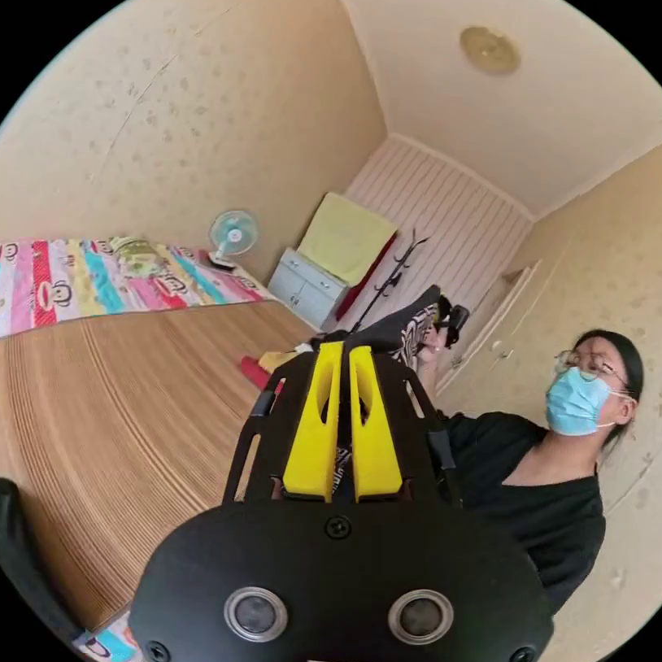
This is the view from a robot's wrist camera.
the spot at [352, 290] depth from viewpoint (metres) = 2.85
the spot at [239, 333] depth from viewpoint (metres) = 1.12
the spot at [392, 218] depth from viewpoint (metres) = 2.75
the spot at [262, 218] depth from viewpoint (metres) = 2.18
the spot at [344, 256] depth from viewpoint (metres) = 2.68
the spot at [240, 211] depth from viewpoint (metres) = 1.57
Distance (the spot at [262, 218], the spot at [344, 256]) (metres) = 1.04
